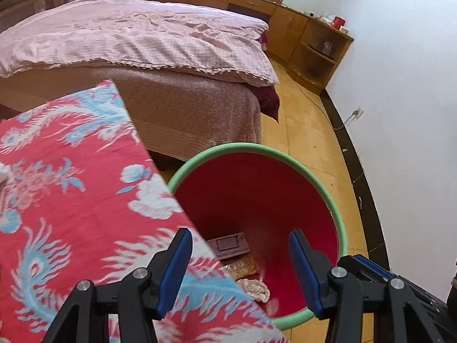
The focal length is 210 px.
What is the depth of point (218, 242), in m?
0.441
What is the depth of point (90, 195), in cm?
16.0
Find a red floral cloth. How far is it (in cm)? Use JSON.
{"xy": [76, 212], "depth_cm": 14.4}
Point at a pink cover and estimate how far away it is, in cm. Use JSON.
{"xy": [127, 33], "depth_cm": 55.0}
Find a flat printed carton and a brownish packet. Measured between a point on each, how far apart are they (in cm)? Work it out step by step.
Flat printed carton: at (229, 245), depth ≈ 44.4 cm
Brownish packet: at (242, 266), depth ≈ 42.1 cm
Difference in the image plane ≈ 5.0 cm
Depth difference = 44.4 − 42.1 = 2.3 cm
Straight-line distance = √(difference in the image plane² + depth difference²) = √(5.0² + 2.3²) = 5.5 cm
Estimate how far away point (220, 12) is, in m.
1.436
